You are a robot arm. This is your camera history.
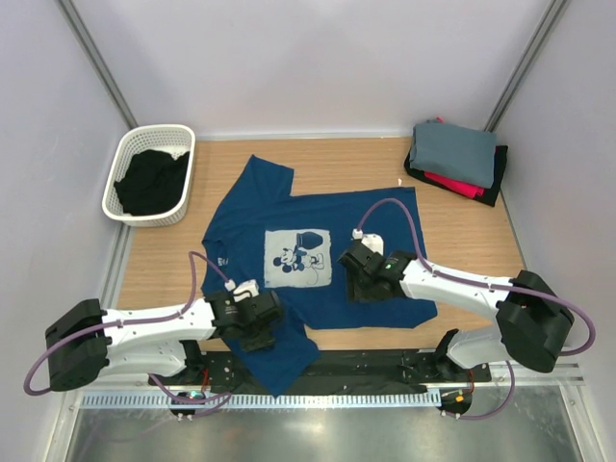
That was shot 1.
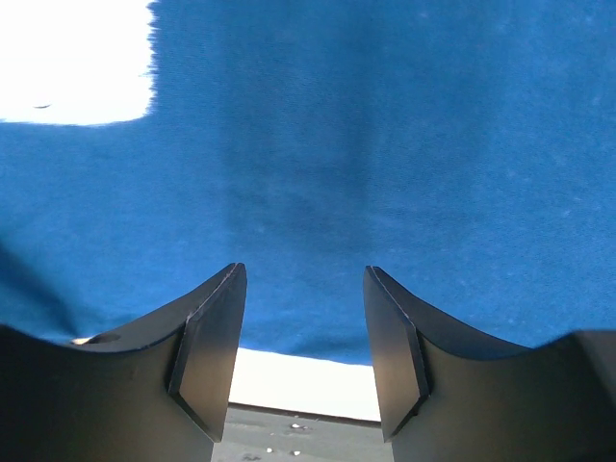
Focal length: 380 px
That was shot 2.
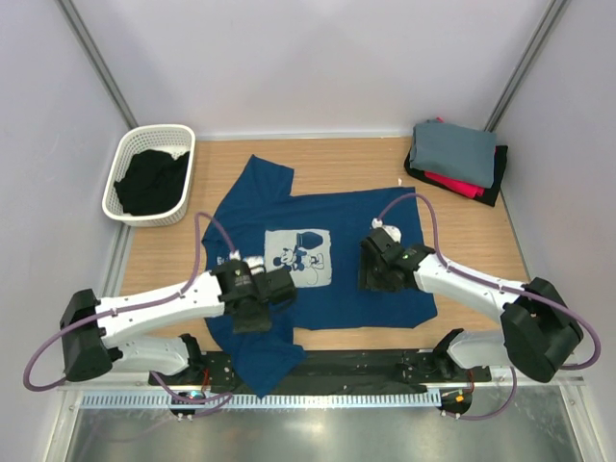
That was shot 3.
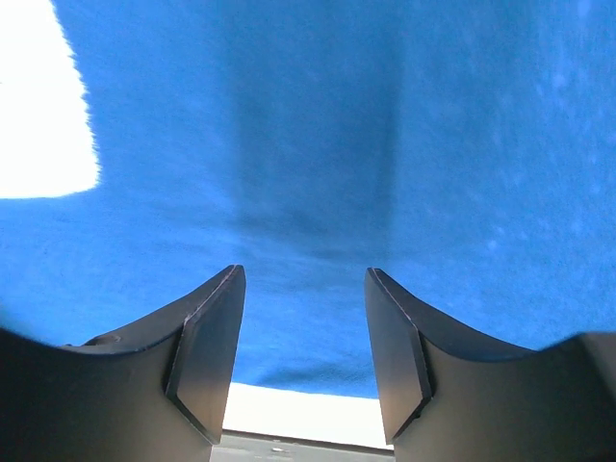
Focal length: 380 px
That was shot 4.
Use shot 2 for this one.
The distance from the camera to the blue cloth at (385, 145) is 151 millimetres.
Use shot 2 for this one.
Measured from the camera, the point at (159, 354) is 67 millimetres away.
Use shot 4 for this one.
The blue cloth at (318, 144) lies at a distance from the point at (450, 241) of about 69 millimetres.
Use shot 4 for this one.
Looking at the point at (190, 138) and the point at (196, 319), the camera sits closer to the point at (196, 319).
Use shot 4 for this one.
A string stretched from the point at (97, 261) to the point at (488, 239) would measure 190 millimetres.
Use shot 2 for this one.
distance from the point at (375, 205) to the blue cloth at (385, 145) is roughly 26 millimetres
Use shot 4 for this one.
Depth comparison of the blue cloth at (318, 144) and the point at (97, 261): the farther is the point at (97, 261).
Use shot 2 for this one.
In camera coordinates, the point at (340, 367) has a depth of 211 millimetres.
